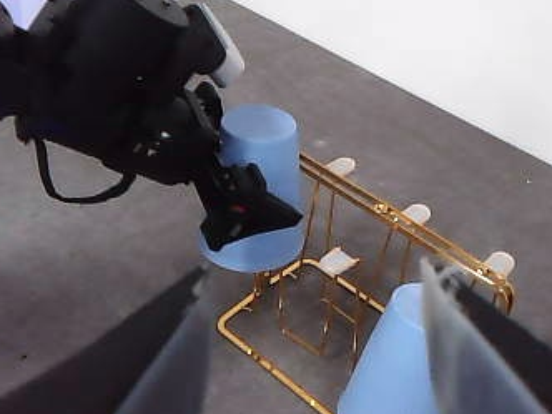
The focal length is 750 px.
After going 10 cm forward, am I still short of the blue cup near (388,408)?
Yes

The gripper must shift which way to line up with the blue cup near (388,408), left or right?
It's right for the blue cup near (388,408).

